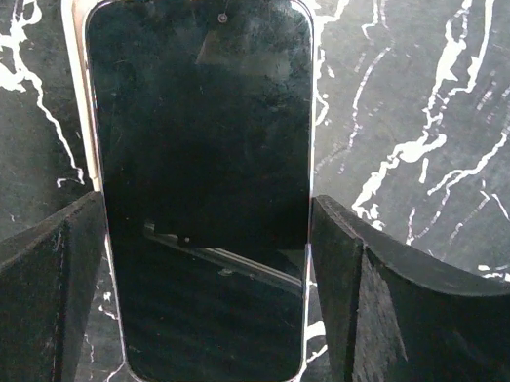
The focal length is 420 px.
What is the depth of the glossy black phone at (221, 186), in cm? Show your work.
Actual size: about 6.9 cm
Endpoints: (103, 186), (310, 186)
Apparent size = 310 - 103 = 207 px
Depth = focal length * actual size / apparent size = 420 * 6.9 / 207 = 14.0 cm
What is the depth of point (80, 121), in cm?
15.1
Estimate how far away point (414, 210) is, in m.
0.19
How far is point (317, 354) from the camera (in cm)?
22.1
